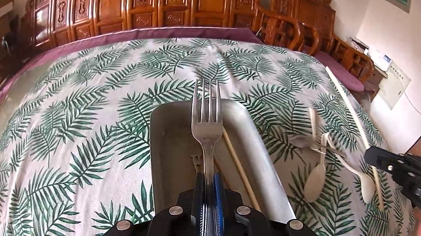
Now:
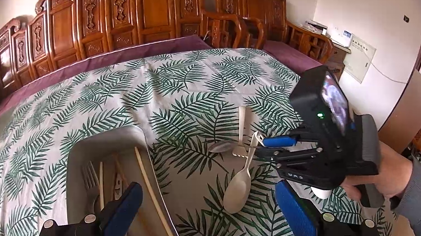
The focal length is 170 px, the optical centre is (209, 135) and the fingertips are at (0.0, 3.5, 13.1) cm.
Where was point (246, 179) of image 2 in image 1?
[323, 173]
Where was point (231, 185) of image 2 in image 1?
[312, 177]
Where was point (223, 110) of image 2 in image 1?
[296, 107]
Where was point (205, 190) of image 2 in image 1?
[289, 178]
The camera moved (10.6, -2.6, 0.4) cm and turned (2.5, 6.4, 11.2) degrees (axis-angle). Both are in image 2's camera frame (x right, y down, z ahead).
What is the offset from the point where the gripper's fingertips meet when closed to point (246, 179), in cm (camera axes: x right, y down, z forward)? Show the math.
Match in image 1: (323, 173)
Lens distortion: too large to triangulate
Estimated depth ≈ 22.3 cm
Right of the camera ≈ 5.1 cm
Down from the camera ≈ 6.0 cm
Offset = (right, down, depth) − fingertips = (5.1, 6.0, 22.3) − (0.0, 3.5, 13.1) = (5.1, 2.5, 9.2) cm
Would closing now pinch that exact spot? no
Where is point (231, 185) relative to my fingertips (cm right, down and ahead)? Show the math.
Match in image 1: (312, 177)
Lens distortion: too large to triangulate
Estimated depth ≈ 22.1 cm
Right of the camera ≈ 3.0 cm
Down from the camera ≈ 6.7 cm
Offset = (right, down, depth) − fingertips = (3.0, 6.7, 22.1) − (0.0, 3.5, 13.1) = (3.0, 3.2, 9.0) cm
Would closing now pinch that exact spot? no
